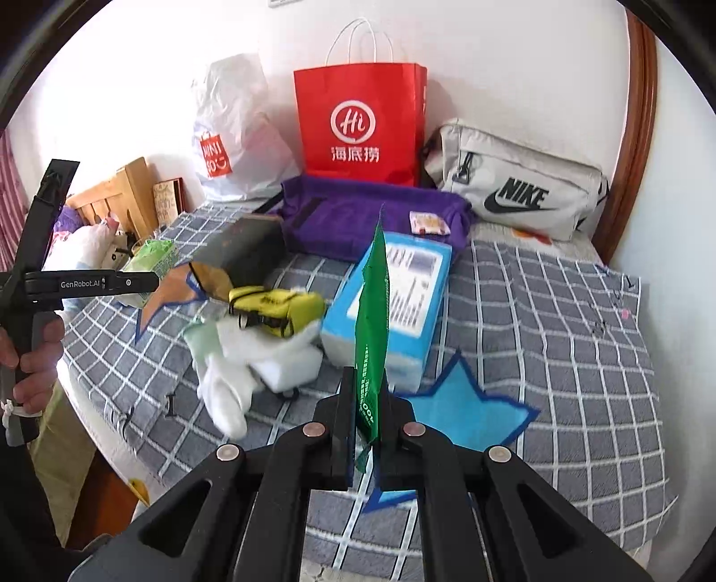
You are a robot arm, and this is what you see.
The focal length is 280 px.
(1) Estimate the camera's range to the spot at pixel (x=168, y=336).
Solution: 286 mm.
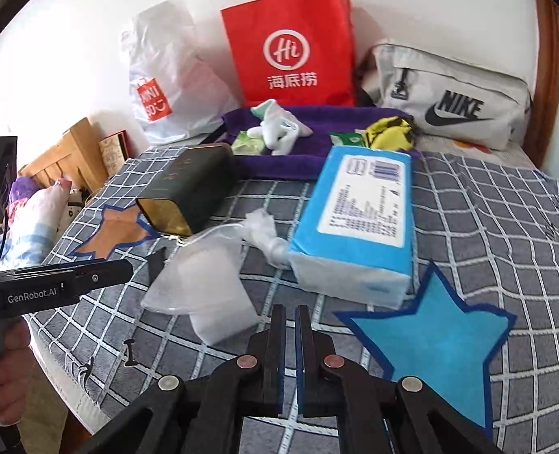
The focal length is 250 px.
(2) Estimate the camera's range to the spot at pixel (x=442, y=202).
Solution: 261 mm.
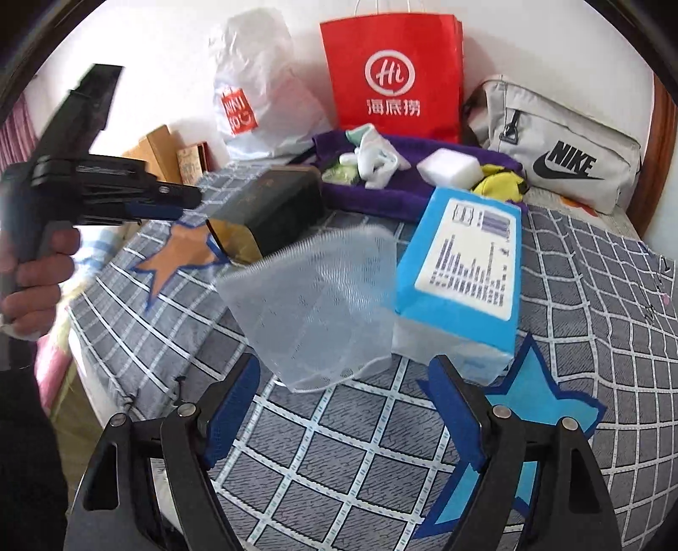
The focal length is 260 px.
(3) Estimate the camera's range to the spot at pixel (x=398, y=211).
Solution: 279 mm.
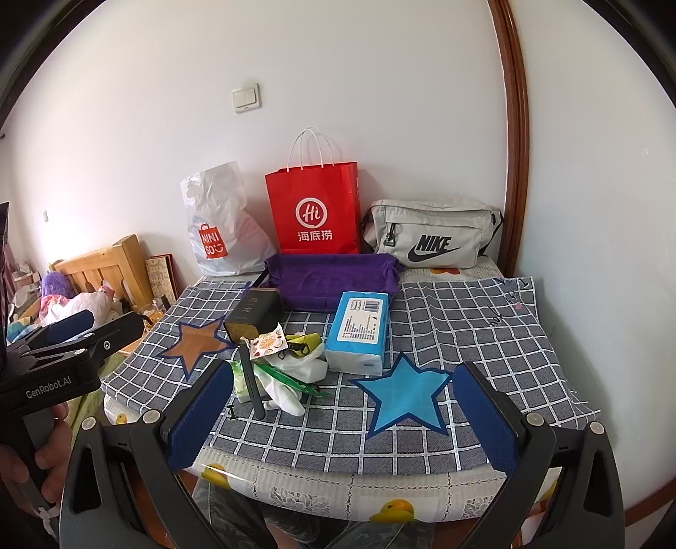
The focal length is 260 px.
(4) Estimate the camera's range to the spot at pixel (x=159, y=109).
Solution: 606 mm.
